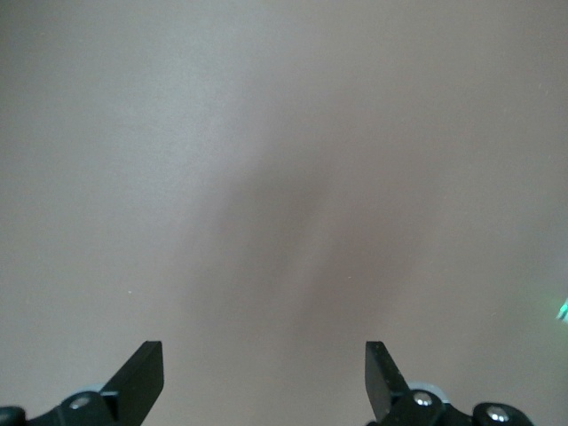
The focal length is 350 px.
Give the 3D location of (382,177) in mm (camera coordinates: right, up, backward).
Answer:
(127, 53, -457)

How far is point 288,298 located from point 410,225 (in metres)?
0.196

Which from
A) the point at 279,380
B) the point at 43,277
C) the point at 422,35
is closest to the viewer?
the point at 43,277

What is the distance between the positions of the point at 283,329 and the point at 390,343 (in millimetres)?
165

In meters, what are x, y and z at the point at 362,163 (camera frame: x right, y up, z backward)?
(0.099, 0.069, -0.448)

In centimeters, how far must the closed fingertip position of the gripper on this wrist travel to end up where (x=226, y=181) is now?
28.2

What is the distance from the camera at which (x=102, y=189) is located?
1.290ft

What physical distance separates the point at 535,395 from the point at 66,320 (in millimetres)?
735

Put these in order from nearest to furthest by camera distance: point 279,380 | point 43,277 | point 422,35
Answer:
point 43,277 < point 422,35 < point 279,380

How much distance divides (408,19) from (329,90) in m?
0.134

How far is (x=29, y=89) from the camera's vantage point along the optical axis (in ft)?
1.183

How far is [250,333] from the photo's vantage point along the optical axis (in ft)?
1.516

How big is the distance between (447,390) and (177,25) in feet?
2.099

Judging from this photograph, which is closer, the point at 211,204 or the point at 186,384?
the point at 211,204

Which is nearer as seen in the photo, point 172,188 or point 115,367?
point 172,188

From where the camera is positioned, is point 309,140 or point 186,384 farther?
point 186,384

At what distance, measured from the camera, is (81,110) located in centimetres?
37.4

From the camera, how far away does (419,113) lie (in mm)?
451

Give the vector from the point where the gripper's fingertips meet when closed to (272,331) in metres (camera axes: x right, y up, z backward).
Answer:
(-0.010, -0.094, -0.303)

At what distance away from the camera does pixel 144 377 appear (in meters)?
0.131

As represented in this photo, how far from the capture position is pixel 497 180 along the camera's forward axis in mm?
492

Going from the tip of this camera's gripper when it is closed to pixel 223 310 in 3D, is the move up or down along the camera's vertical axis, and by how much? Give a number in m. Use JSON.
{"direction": "down", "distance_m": 0.060}

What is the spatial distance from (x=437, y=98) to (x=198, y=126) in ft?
1.022

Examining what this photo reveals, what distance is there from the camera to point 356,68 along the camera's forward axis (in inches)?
16.68

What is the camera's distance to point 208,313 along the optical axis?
1.461 ft

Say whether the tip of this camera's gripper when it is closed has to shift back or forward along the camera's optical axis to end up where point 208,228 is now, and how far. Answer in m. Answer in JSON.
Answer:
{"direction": "forward", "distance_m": 0.261}

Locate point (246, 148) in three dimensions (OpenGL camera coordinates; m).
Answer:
(-0.049, 0.082, -0.416)
